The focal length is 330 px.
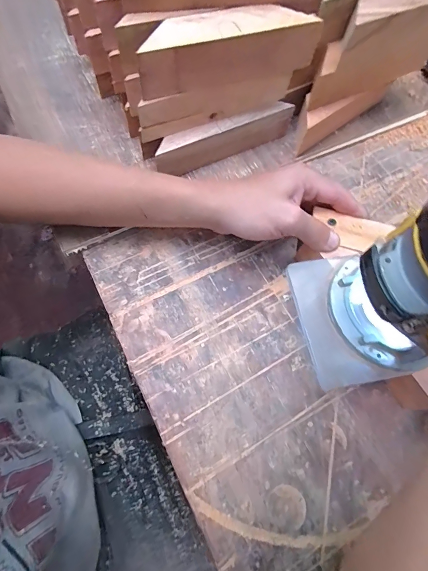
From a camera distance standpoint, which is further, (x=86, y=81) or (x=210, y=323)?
(x=86, y=81)

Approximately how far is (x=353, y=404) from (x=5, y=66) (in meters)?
0.545

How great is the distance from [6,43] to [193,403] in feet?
1.660

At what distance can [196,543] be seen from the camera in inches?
18.63

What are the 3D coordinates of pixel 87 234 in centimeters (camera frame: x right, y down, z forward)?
(-12.3, -5.0, 31.0)

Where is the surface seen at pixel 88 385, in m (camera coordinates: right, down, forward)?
(-0.202, 0.158, 0.524)

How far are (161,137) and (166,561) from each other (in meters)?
0.545

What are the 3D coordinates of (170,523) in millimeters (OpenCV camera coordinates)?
(-63, 336, 477)

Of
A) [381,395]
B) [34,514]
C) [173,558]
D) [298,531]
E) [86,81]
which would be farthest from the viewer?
[173,558]

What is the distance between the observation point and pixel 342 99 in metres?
0.344

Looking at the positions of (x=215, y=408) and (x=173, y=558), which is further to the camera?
(x=173, y=558)

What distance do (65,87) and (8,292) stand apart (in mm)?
1114

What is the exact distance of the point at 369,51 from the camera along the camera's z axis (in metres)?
0.306

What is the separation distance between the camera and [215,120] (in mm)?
323

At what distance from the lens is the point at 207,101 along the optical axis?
29.9 cm

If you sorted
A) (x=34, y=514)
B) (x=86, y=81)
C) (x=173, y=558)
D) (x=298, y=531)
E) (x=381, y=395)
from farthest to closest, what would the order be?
(x=173, y=558)
(x=86, y=81)
(x=34, y=514)
(x=381, y=395)
(x=298, y=531)

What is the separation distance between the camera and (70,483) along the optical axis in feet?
1.281

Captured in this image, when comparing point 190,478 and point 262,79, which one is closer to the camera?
point 190,478

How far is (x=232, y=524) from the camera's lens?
0.248 m

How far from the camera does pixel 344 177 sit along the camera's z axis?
380 mm

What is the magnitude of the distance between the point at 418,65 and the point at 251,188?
288 mm

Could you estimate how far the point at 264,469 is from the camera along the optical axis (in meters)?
0.263

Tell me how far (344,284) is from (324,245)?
0.042 m
